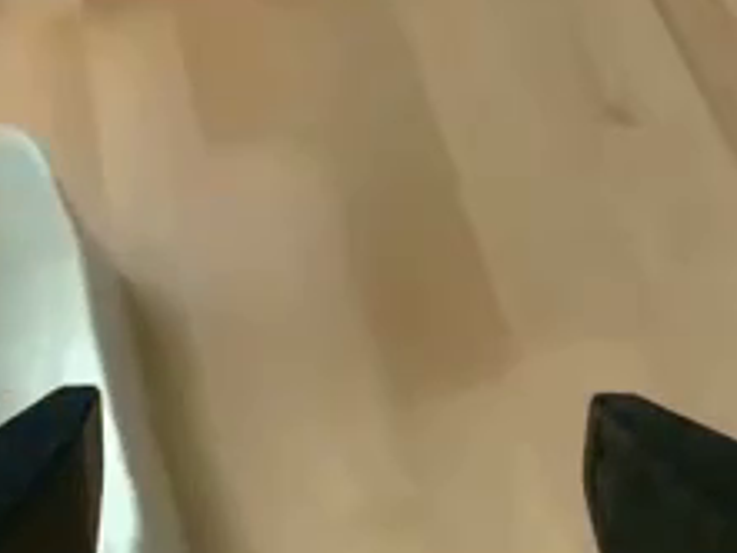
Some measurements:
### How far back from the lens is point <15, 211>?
I'd estimate 40.6 cm.

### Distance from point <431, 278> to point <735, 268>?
Just about 10.2 cm.

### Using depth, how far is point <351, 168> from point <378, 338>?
Roughly 7.6 cm.

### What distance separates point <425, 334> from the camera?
Looks like 39.6 cm.

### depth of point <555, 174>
Point <555, 174> sits about 41.5 cm away.

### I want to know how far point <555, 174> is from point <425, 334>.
Just about 7.9 cm.

